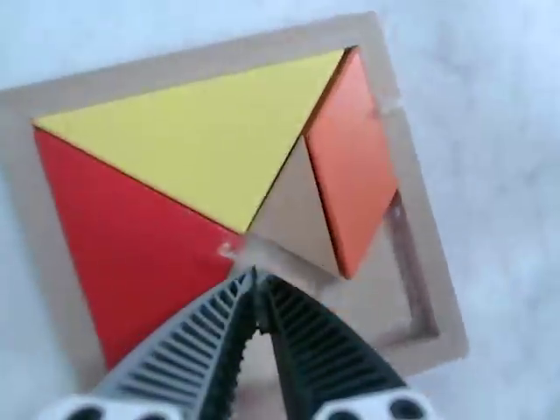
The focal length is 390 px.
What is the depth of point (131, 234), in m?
0.114
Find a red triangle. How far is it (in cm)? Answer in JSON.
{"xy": [146, 257], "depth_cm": 11.5}
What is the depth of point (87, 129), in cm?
11.3
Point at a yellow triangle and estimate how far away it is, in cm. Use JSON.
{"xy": [206, 142], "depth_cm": 11.7}
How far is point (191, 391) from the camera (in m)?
0.082
